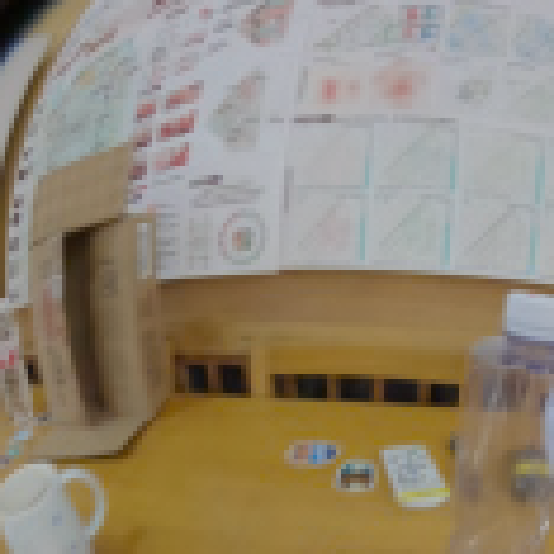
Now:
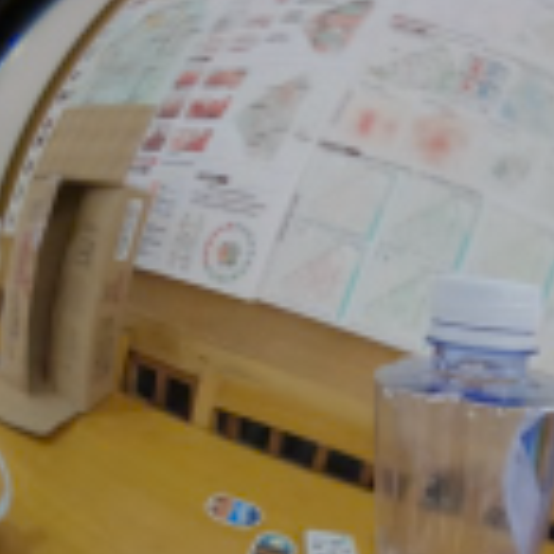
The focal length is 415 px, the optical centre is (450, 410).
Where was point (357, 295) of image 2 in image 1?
[371, 237]
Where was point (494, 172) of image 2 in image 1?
[460, 98]
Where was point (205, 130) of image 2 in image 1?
[182, 144]
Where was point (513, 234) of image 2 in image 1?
[494, 146]
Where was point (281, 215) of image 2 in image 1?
[280, 191]
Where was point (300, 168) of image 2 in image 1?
[283, 146]
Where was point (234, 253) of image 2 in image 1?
[248, 236]
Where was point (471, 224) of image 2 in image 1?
[453, 148]
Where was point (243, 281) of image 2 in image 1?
[265, 257]
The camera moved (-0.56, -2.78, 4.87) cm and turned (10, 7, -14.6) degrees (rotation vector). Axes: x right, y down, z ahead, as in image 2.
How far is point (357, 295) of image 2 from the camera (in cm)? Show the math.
In image 1: (371, 237)
Lens distortion: too large to triangulate
Depth by eye ~ 52.2 cm
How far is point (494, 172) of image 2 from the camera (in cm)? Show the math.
In image 1: (460, 98)
Lens distortion: too large to triangulate
Depth by eye ~ 49.3 cm
